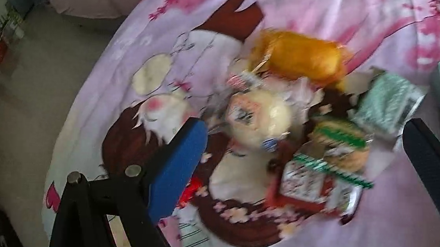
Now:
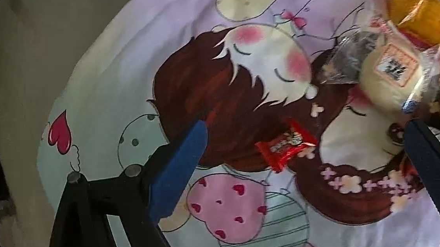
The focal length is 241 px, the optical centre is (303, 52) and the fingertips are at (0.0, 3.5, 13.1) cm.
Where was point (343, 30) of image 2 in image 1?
[221, 84]
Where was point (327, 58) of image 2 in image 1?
[210, 112]
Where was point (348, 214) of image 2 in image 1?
[242, 240]
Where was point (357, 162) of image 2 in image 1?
[242, 196]
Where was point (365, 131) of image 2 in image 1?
[247, 169]
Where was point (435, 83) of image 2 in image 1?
[306, 115]
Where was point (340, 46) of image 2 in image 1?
[211, 102]
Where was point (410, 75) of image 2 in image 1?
[258, 118]
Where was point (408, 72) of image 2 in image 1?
[255, 116]
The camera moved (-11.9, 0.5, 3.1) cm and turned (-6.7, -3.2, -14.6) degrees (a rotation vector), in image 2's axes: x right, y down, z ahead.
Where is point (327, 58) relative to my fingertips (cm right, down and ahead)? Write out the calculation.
Match in image 1: (210, 112)
Lens distortion: too large to triangulate
Estimated depth ≈ 22.0 cm
Right of the camera = (x - centre x) · depth / focal length = (327 - 303) · 22.0 / 241 = 2.2 cm
Down from the camera = (y - centre y) · depth / focal length = (58 - 52) · 22.0 / 241 = 0.5 cm
From the fingertips = (right, down, depth) - fingertips = (2.2, 0.5, 22.0) - (0.0, 3.5, 13.1) = (2.2, -3.0, 8.9) cm
Would the fingertips close on that exact spot? no
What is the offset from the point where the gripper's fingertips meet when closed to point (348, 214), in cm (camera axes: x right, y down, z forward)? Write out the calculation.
Match in image 1: (242, 240)
Lens distortion: too large to triangulate
Estimated depth ≈ 15.3 cm
Right of the camera ≈ 3.5 cm
Down from the camera ≈ 12.5 cm
From the fingertips = (right, down, depth) - fingertips = (3.5, 12.5, 15.3) - (0.0, 3.5, 13.1) = (3.5, 9.0, 2.2) cm
Would the fingertips close on that exact spot? no
